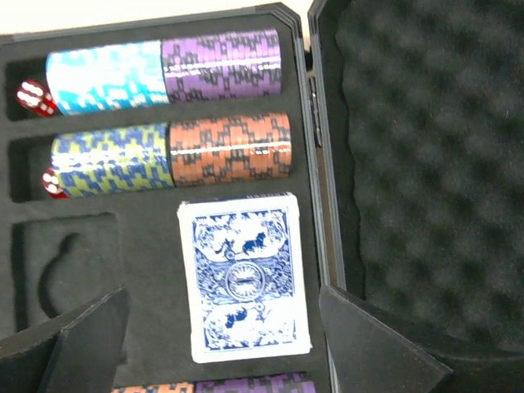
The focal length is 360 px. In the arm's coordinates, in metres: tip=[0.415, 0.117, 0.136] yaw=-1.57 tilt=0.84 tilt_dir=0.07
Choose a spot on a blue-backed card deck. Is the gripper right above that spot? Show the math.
Blue-backed card deck: pixel (240, 232)
Spot straight below the gripper: (232, 276)
Offset right in the picture ≈ 0.005 m
Offset up in the picture ≈ 0.025 m
Picture right, in the arm's axes = (cos(yaw), sin(yaw)) = (cos(-1.57), sin(-1.57)) = (0.001, -1.000)
Picture up, in the arm's axes = (-sin(yaw), cos(yaw)) = (1.000, 0.001)
Move = offset right × picture right + offset up × picture up = 0.005 × (0.001, -1.000) + 0.025 × (1.000, 0.001) = (0.025, -0.005) m
New position = tip + move = (0.415, 0.117) + (0.025, -0.005) = (0.440, 0.112) m
Distance to move = √(0.025² + (-0.005)²) = 0.025 m
Lined up (within 0.02 m)? 0.025 ≥ 0.02, so no
